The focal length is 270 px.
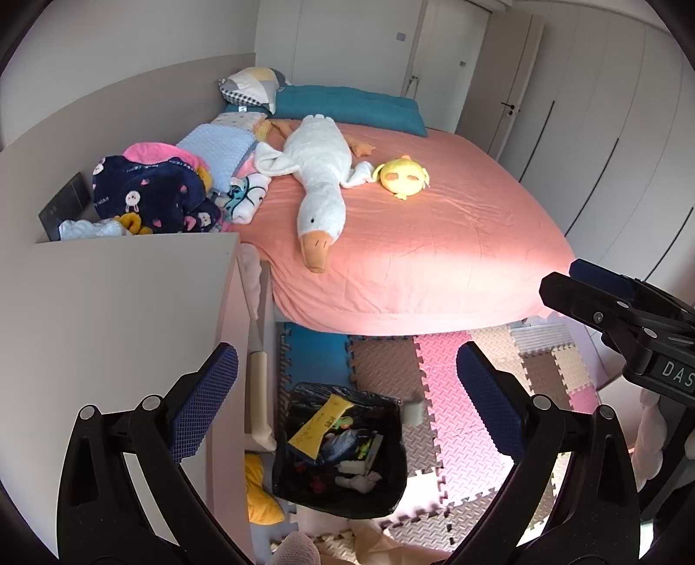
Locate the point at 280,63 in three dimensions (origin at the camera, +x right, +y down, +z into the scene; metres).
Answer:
(-0.673, -2.108, 1.967)

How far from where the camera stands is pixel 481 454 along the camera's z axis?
2.557 feet

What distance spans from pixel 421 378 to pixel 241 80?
191.3cm

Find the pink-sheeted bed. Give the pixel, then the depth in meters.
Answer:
[435,244], 0.856 meters

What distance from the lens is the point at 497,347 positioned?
3.741ft

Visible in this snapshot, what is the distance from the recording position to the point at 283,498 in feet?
1.603

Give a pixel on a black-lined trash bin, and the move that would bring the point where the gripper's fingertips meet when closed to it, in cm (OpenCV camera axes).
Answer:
[343, 452], offset (-1.5, 53.4, 60.3)

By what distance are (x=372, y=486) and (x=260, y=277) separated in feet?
2.365

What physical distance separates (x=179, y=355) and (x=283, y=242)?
55.9 centimetres

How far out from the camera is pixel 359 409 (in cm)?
79.8

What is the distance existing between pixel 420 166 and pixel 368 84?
2030mm

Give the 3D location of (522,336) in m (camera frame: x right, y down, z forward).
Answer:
(0.942, 0.325, 1.208)

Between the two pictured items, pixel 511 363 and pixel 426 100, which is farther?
pixel 426 100

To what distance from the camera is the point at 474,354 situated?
0.094 meters

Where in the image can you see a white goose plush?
(315, 174)

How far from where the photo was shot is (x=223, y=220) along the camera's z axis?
0.635 meters

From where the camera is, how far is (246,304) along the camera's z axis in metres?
0.413

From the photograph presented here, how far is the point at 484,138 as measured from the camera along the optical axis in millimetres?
2343

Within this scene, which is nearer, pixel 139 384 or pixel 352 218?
pixel 139 384

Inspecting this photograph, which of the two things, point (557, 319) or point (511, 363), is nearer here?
point (511, 363)

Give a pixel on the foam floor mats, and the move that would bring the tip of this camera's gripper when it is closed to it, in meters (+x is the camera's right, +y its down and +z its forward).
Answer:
[439,383], offset (0.372, 0.401, 0.863)

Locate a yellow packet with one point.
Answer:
(319,420)
